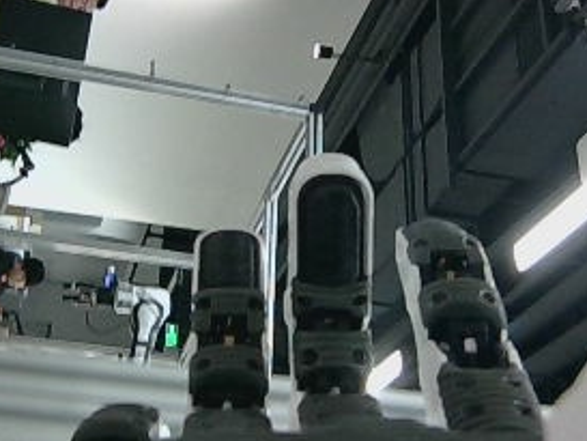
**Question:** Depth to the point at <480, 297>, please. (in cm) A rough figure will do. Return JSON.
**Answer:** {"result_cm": 22}

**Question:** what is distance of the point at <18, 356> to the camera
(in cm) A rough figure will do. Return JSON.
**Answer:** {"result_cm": 66}

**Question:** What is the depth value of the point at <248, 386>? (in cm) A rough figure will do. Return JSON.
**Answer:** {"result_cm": 23}

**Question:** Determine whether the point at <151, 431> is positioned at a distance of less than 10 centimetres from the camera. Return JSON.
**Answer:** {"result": false}

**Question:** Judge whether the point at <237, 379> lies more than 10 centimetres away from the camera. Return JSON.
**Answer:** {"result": true}

